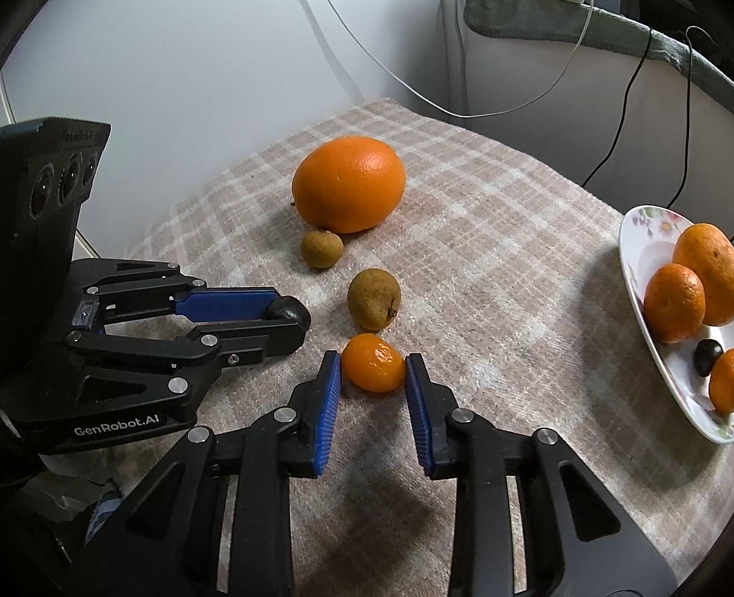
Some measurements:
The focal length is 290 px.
[request] Can you tell me whether the spot at (492,190) or the small orange mandarin seen at (373,363) is closer to the camera?
(A) the small orange mandarin seen at (373,363) (B) the spot at (492,190)
[reply] (A) the small orange mandarin seen at (373,363)
[request] I'm wondering how far the spot at (566,395) is from the small orange mandarin seen at (373,363).
(A) 196 millimetres (B) 401 millimetres (C) 96 millimetres (D) 47 millimetres
[reply] (C) 96 millimetres
[request] Which of the spot at (409,428) and the spot at (261,292) is at the front, depth-wise?
(A) the spot at (409,428) (B) the spot at (261,292)
[reply] (A) the spot at (409,428)
[request] Determine the distance from the spot at (409,428) to the spot at (261,292).
(A) 327 millimetres (B) 102 millimetres (C) 182 millimetres
[reply] (B) 102 millimetres
[request] From the camera, how far is the spot at (417,108)?
(A) 398 millimetres (B) 211 millimetres
[reply] (A) 398 millimetres
[request] Work out whether the spot at (328,162) or the spot at (275,254) is the more distant one.
(A) the spot at (328,162) (B) the spot at (275,254)
[reply] (B) the spot at (275,254)
